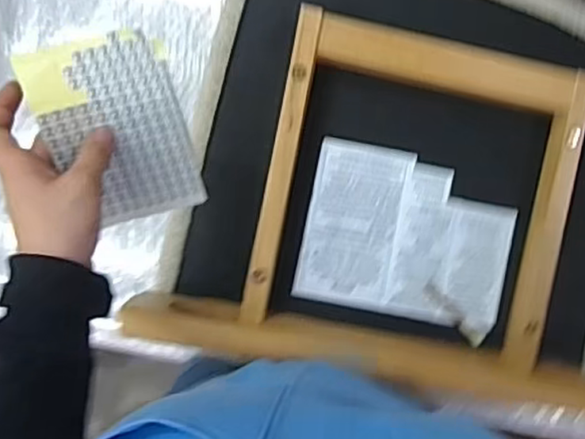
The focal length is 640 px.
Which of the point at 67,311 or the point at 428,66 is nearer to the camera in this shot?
the point at 67,311

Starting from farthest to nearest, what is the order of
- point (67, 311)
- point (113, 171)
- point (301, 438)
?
1. point (113, 171)
2. point (67, 311)
3. point (301, 438)

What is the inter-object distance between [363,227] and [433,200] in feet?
0.250

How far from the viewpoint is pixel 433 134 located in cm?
62.6

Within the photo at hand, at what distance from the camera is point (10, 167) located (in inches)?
17.67

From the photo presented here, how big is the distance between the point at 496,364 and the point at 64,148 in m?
0.434

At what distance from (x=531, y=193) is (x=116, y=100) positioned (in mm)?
401

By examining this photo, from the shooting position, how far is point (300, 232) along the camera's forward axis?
64.5cm

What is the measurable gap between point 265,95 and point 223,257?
17.0 centimetres

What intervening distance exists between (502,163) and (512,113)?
0.166ft

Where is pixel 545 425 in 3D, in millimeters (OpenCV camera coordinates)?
(327, 266, 769)

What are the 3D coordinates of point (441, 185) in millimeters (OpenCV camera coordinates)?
(153, -35, 631)

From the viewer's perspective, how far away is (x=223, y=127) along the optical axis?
655mm

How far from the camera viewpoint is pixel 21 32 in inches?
30.16

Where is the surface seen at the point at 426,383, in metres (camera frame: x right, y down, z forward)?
(0.130, 0.159, 0.596)

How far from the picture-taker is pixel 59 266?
447 mm

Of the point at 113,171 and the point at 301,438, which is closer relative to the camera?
the point at 301,438

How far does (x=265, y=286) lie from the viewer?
1.978 feet

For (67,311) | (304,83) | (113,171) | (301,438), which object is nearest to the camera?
(301,438)

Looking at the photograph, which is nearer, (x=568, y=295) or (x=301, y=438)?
(x=301, y=438)

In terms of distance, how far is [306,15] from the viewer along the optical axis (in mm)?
592

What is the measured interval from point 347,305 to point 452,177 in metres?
0.169

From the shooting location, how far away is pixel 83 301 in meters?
0.455
